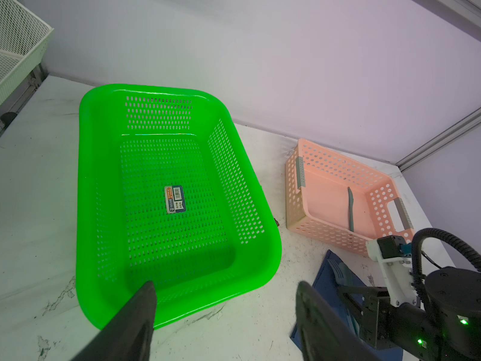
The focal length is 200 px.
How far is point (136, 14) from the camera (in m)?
0.402
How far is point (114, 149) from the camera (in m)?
0.403
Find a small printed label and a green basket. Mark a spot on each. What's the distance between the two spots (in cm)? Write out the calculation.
Small printed label: pixel (174, 191), depth ≈ 40.3 cm
Green basket: pixel (160, 138), depth ≈ 45.7 cm
Gap in the image plane ≈ 11.7 cm
Depth gap = 45.7 - 40.3 = 5.4 cm
Total distance = √(gap in the image plane² + depth gap²) = √(11.7² + 5.4²) = 12.9 cm
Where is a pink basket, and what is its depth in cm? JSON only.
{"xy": [320, 172], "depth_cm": 57.1}
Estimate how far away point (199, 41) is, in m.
0.442
